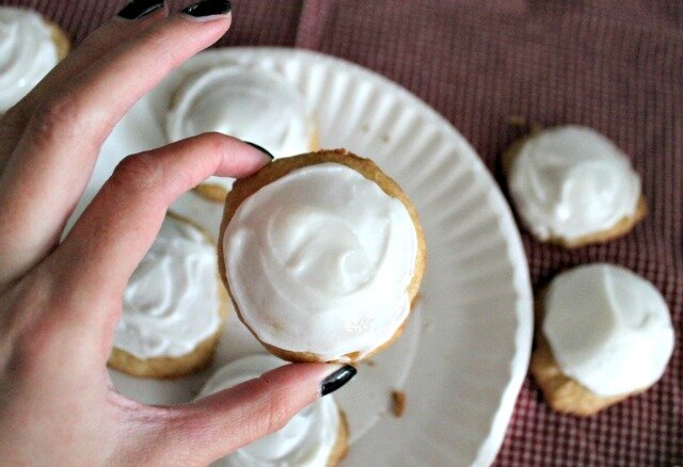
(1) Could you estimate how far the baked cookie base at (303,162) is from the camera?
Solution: about 0.24 m
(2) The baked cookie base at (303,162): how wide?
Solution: about 0.06 m
